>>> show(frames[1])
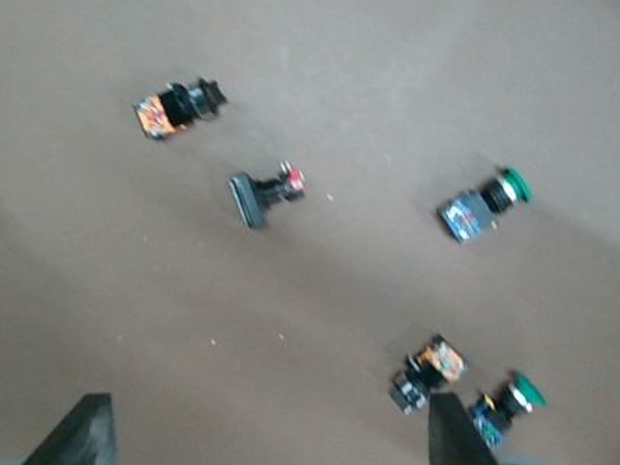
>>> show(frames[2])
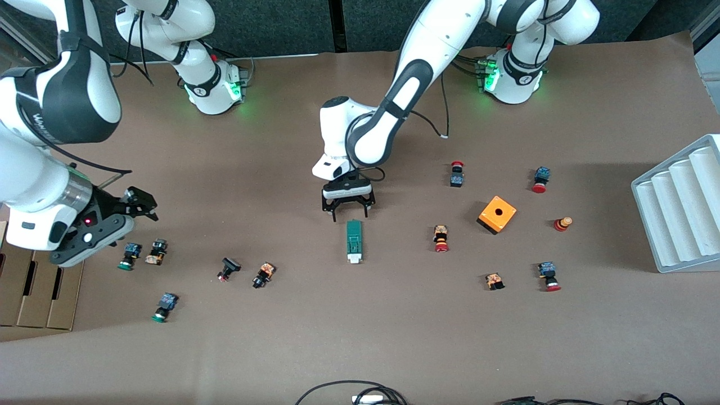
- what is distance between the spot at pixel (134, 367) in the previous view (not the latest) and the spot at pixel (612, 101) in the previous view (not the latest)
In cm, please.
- 52.7 centimeters
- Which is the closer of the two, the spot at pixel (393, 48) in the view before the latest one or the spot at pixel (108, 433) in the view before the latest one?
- the spot at pixel (108, 433) in the view before the latest one
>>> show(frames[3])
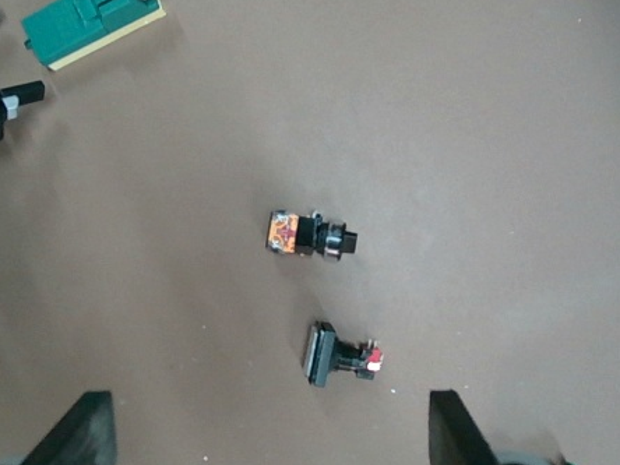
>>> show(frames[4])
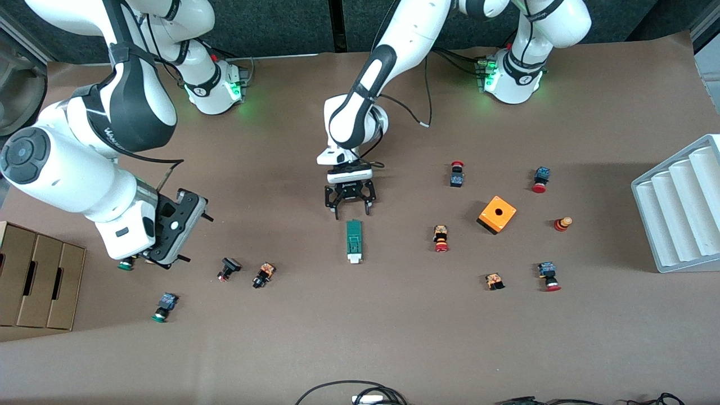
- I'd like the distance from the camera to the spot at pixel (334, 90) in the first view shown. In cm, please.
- 49.9 centimeters
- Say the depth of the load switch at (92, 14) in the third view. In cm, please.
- 46.7 centimeters
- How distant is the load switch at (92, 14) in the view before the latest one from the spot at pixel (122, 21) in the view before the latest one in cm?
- 2.5 centimeters
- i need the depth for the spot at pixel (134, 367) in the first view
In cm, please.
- 54.2 centimeters
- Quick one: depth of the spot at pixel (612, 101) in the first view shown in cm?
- 50.0 centimeters
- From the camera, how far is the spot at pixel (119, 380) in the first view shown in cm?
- 54.4 centimeters
